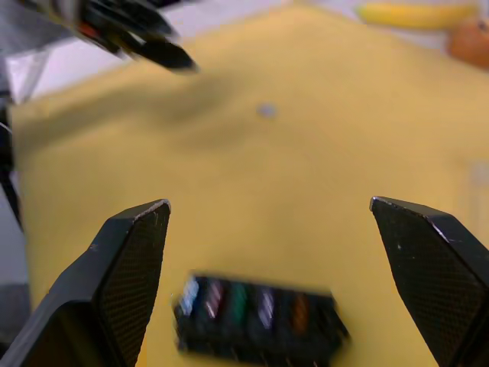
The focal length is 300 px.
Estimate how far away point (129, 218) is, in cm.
7.4
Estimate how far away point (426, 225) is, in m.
0.073
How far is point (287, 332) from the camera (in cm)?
15.7
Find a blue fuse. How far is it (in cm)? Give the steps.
Location: (191, 290)
Edges: (183, 314), (194, 279)
Size in the image = sqrt((194 - 183)^2 + (314 - 279)^2) = 37 px
True size: about 2.0 cm
Depth = focal length * true size / size in the image = 300 * 2.0 / 37 = 16.2 cm
